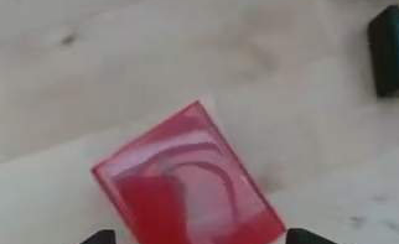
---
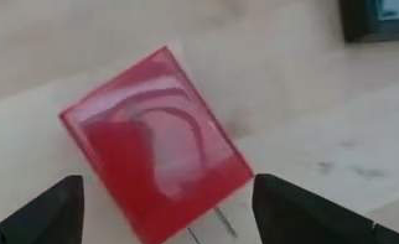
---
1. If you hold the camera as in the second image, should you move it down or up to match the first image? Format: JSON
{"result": "up"}
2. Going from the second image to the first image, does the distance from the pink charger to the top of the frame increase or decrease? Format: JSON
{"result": "increase"}
